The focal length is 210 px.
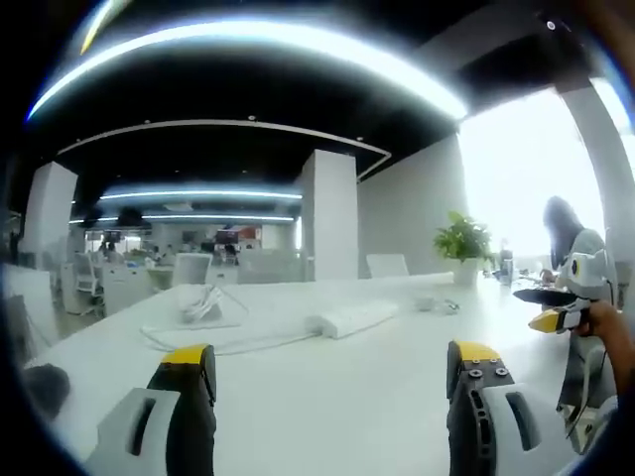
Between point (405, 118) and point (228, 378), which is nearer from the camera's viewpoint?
point (228, 378)

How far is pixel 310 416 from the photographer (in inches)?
5.72

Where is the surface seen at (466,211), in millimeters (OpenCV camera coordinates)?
(1637, -428, 2018)

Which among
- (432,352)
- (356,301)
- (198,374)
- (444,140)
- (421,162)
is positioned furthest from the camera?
(421,162)

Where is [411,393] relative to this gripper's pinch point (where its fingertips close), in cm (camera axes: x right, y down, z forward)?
(9.4, 10.4, 4.8)

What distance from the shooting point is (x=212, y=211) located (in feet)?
14.156

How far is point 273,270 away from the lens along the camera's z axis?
127.6 cm

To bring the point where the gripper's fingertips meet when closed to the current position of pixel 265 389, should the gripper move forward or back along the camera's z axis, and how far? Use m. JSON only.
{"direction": "forward", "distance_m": 0.060}

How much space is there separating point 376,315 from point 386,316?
38 millimetres

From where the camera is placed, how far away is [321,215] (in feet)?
10.847

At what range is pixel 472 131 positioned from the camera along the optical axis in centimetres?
180.1

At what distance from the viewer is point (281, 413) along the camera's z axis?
0.485 ft

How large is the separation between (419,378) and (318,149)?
3.588 m

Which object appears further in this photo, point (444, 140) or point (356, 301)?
point (444, 140)

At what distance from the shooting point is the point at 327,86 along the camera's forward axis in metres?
1.956

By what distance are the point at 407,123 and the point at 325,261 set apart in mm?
2430

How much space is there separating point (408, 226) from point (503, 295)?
2.529 m

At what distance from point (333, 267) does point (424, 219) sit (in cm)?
157.5

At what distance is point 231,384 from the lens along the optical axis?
182mm

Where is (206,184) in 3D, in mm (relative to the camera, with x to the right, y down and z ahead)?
(-2621, -1403, 3956)

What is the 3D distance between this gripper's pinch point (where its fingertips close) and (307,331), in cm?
25.3

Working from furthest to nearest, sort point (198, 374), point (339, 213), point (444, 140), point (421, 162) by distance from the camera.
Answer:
point (339, 213), point (421, 162), point (444, 140), point (198, 374)

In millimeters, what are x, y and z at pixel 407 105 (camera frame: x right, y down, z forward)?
(1023, -1793, 2044)

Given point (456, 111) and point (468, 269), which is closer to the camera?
point (468, 269)

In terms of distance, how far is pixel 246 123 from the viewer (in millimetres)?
2502

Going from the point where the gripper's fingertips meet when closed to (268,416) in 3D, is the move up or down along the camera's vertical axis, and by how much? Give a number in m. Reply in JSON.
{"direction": "down", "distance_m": 0.102}

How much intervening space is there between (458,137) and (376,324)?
275.0 centimetres
